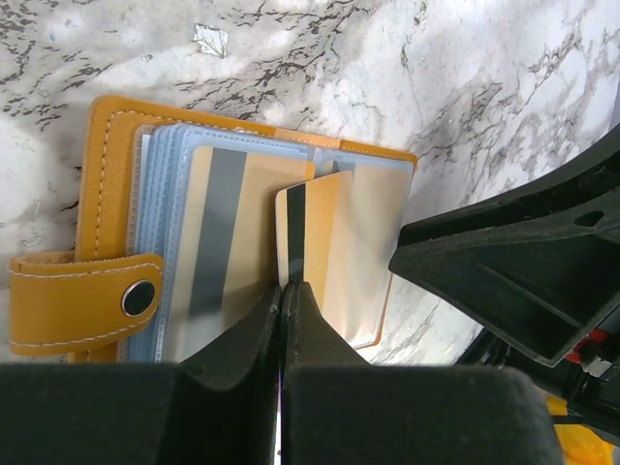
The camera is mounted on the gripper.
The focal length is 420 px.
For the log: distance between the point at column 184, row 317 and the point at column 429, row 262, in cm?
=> 11.4 cm
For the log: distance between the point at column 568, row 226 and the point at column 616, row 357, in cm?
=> 5.8 cm
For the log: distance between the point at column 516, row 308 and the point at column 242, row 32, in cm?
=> 15.5 cm
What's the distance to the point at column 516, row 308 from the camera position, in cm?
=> 18.3 cm
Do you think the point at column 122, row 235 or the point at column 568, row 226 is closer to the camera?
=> the point at column 122, row 235
